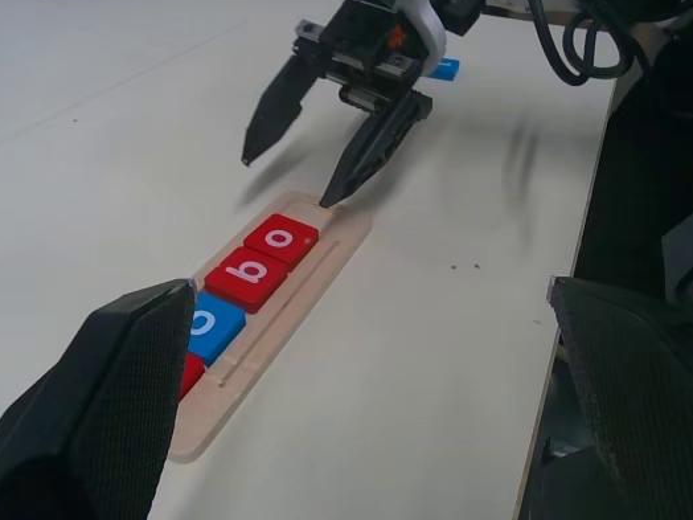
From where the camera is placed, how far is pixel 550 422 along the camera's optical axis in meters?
0.228

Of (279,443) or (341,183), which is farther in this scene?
(341,183)

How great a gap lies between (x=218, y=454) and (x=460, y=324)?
129 mm

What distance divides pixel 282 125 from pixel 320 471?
0.691ft

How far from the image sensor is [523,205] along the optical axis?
0.341 meters

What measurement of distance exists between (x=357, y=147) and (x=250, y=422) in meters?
0.161

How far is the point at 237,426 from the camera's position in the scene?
217 mm

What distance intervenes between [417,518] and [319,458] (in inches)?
1.65

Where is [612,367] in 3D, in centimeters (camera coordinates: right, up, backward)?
(4.2, -1.7, -8.4)

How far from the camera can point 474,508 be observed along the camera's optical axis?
0.197m

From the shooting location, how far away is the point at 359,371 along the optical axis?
9.47 inches

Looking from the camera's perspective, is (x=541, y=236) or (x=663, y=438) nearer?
(x=663, y=438)

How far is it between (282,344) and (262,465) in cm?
5.9

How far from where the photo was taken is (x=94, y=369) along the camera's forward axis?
0.214 feet

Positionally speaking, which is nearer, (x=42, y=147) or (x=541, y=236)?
(x=541, y=236)

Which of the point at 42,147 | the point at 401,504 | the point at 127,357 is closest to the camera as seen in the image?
the point at 127,357

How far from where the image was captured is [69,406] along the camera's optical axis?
0.061 metres

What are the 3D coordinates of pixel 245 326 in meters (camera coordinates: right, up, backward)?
(-0.048, -0.031, -0.249)

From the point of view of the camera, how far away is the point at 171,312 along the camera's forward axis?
88mm

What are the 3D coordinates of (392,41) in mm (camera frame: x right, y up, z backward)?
(25, 123, -292)

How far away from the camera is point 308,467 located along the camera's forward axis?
0.672 ft

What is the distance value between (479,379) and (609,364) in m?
0.161

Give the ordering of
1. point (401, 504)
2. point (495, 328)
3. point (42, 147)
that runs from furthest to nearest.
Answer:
point (42, 147) → point (495, 328) → point (401, 504)
